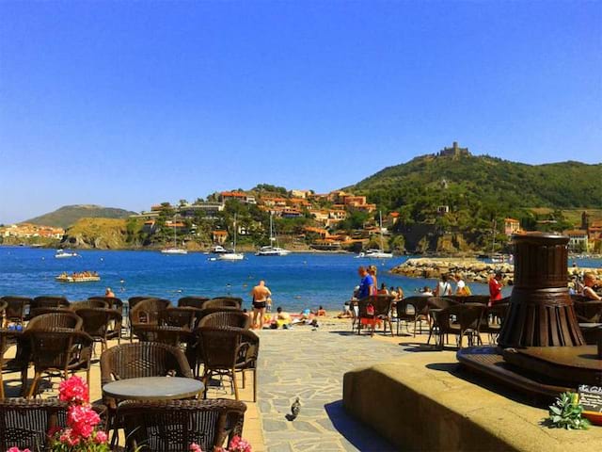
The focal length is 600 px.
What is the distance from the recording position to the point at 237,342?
5672 millimetres

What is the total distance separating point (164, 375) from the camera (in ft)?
14.6

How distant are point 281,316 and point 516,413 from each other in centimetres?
1125

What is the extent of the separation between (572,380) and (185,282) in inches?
2328

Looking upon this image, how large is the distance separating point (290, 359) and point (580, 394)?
5.51m

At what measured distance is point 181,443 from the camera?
9.36 feet

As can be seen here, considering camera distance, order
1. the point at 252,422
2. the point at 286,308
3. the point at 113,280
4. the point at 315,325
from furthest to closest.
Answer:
the point at 113,280, the point at 286,308, the point at 315,325, the point at 252,422

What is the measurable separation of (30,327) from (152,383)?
2407mm

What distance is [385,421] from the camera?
15.6 feet

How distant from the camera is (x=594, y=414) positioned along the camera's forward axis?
10.5 feet

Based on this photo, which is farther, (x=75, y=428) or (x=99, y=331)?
(x=99, y=331)

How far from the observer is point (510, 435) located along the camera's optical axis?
3111mm

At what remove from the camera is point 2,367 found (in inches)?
213

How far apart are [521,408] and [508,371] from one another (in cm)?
46

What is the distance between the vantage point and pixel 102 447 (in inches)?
89.4

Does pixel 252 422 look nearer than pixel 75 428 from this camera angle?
No

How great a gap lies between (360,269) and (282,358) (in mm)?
4329

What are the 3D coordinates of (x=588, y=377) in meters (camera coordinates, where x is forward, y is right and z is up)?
(3.46, 1.67, -0.88)

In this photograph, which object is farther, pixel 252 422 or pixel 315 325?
pixel 315 325

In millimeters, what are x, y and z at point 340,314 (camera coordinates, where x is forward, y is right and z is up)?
(19844, 1330, -2958)

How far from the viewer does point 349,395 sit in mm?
5574

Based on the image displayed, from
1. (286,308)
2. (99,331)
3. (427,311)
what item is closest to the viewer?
(99,331)

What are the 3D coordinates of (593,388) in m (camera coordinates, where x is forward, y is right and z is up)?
(3.31, 1.62, -0.90)
